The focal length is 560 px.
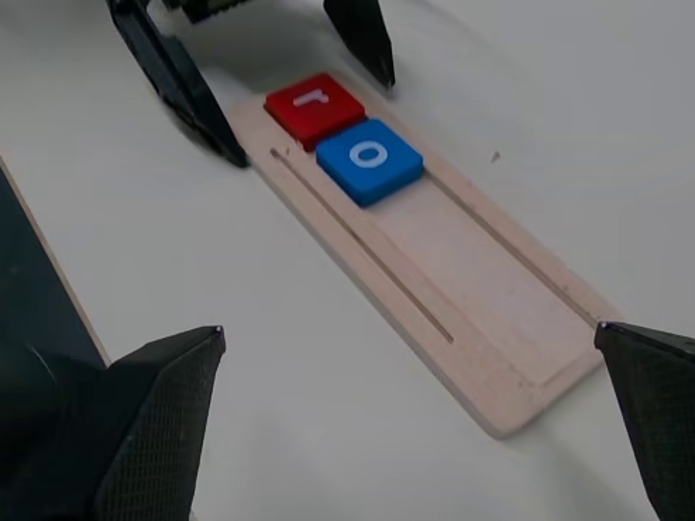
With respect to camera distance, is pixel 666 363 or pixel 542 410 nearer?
pixel 666 363

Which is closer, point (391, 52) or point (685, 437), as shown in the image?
point (685, 437)

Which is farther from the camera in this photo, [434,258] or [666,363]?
[434,258]

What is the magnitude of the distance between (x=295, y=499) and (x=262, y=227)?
0.332ft

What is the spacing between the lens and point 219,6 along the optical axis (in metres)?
0.243

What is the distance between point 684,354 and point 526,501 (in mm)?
89

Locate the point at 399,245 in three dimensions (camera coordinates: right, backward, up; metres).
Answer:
(0.019, -0.202, 0.005)

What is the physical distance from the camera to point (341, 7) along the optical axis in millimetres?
251

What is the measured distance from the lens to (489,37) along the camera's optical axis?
281 mm

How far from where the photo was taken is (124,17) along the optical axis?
0.229 m

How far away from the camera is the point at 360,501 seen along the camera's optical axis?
14.9 centimetres

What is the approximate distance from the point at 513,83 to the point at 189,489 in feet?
0.763

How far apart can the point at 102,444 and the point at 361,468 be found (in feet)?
0.347

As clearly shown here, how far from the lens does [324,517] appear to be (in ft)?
0.482

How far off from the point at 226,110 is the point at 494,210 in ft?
0.406

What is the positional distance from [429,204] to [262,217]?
0.064 m

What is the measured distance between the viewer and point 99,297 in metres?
0.195

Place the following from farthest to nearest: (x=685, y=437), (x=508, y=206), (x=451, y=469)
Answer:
(x=508, y=206), (x=451, y=469), (x=685, y=437)

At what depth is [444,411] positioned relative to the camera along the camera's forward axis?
16.5 centimetres

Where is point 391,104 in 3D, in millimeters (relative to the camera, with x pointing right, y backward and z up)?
(20, -251, 69)

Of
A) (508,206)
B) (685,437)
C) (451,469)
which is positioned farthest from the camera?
(508,206)

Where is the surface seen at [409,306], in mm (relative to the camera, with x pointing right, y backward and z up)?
(21, -186, -16)

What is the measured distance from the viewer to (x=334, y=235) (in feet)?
0.673
